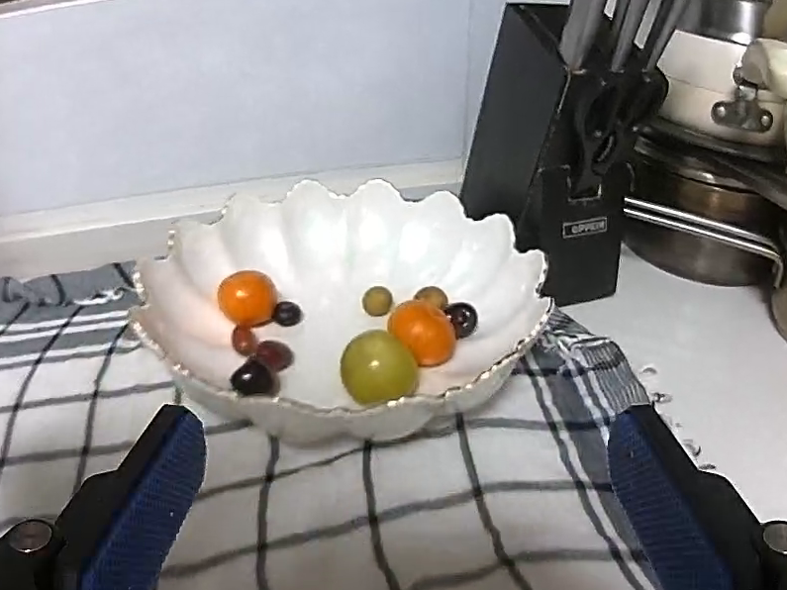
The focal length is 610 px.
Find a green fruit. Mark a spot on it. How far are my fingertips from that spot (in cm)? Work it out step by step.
Where the fingertips would meet: pixel (412, 408), depth ≈ 12.9 cm
Green fruit: pixel (378, 369), depth ≈ 35.7 cm
Forward = object depth − fingertip depth = 35.7 − 12.9 = 22.8 cm
Right of the fingertips ≈ -1.8 cm
Down from the fingertips ≈ 4.0 cm
Distance = √(forward² + right² + down²) = √(22.8² + (-1.8)² + 4.0²) = 23.2 cm
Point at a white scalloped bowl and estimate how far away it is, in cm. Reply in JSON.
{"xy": [324, 244], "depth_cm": 51.7}
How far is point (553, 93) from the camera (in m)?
0.400
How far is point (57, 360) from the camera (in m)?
0.405
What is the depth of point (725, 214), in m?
0.486
